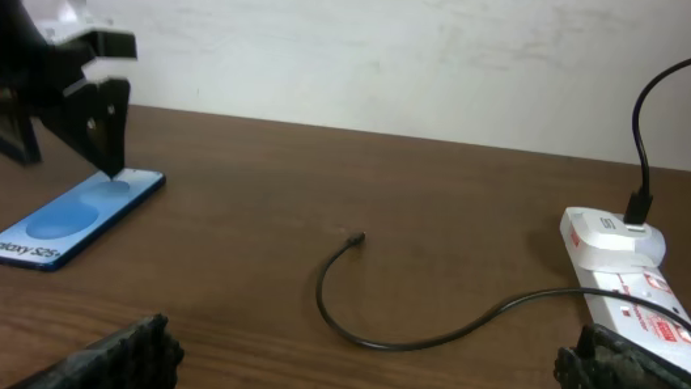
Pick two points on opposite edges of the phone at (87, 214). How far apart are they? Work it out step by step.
Physical size ≈ 15.6 cm
Endpoints: (8, 264), (156, 172)
Size in pixels = √((156 - 8)² + (264 - 172)²) = 174 px
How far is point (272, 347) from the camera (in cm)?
29.0
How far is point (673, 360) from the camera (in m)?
0.27
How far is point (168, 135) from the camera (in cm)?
57.2
